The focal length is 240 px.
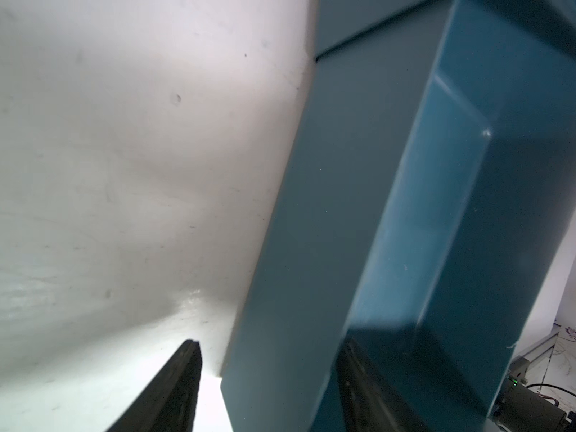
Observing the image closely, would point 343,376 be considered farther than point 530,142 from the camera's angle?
No

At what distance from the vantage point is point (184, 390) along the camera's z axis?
0.074 meters

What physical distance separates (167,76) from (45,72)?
34 mm

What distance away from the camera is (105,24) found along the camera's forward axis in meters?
0.071

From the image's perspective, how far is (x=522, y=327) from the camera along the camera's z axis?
180mm

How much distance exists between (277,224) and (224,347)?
0.066 meters

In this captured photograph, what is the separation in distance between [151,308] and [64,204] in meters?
0.049

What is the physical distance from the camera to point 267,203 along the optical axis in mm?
116

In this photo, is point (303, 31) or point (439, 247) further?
point (439, 247)

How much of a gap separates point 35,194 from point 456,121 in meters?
0.230

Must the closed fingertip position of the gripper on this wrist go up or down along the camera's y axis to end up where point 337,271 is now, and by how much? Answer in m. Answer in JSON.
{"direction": "up", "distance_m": 0.031}

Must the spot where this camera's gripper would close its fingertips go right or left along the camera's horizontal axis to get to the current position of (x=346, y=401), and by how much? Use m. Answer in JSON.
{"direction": "right", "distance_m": 0.027}

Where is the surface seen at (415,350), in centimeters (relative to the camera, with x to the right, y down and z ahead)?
(11.1, 11.1, 22.2)

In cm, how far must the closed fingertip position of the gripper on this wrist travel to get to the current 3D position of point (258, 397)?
2.7

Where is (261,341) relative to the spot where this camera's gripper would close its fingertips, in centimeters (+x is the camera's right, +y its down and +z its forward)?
(-0.6, 0.4, 1.5)

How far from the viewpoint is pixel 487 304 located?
194mm

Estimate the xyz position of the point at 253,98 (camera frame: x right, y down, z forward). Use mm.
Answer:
(-15, -46, 100)

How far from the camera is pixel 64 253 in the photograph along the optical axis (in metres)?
0.079

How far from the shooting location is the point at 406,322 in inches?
8.36

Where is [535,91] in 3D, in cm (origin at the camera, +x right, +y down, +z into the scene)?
(14.1, -6.7, 14.8)

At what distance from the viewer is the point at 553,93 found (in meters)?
0.148

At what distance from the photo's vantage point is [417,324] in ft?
0.725

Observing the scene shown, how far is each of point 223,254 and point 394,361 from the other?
0.587ft

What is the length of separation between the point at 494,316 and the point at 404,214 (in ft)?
0.332

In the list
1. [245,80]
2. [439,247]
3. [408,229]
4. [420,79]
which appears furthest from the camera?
[439,247]

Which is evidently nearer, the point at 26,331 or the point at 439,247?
the point at 26,331

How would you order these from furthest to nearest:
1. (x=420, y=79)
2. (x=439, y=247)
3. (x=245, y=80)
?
(x=439, y=247), (x=245, y=80), (x=420, y=79)
